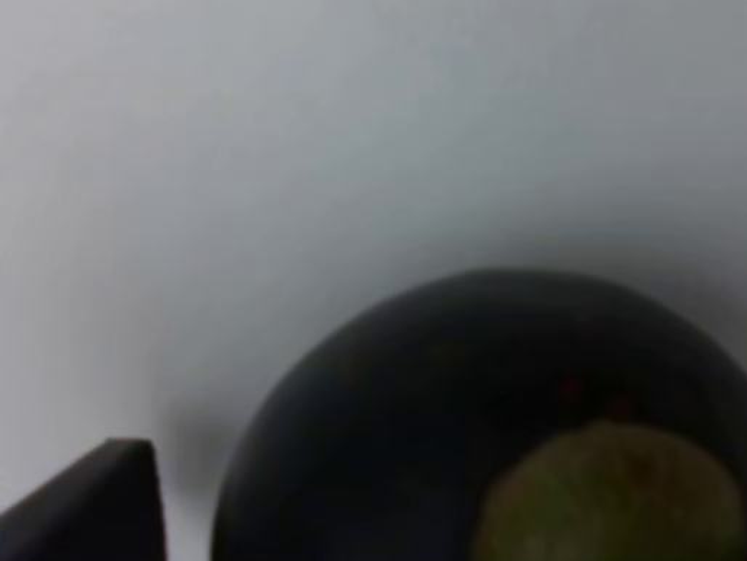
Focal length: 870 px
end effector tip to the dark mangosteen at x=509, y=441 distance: 3.3 centimetres
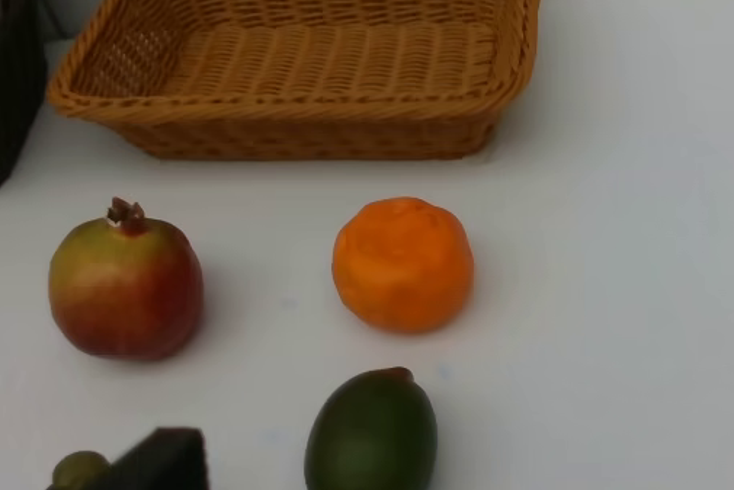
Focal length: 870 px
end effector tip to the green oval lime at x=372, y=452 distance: 25.2 centimetres
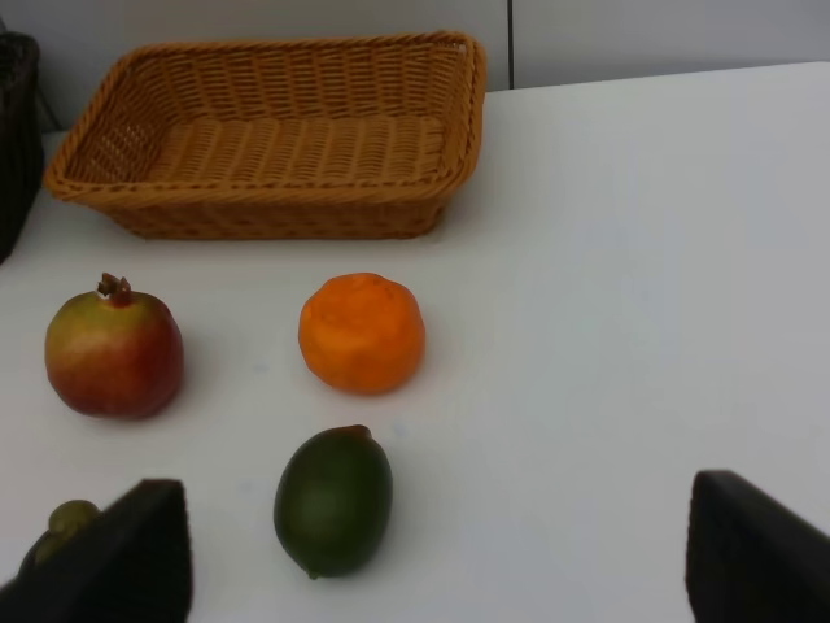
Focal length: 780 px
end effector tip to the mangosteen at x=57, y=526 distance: 30.3 centimetres
